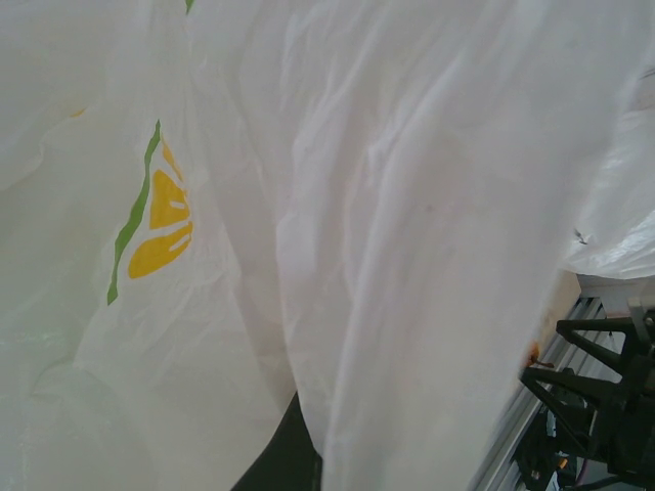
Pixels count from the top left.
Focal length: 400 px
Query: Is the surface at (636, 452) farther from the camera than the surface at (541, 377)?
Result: no
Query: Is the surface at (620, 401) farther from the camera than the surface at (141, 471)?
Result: yes
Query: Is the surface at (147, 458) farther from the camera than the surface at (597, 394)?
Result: no
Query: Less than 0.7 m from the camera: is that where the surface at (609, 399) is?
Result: yes
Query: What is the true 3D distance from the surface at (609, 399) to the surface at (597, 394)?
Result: approx. 0.008 m
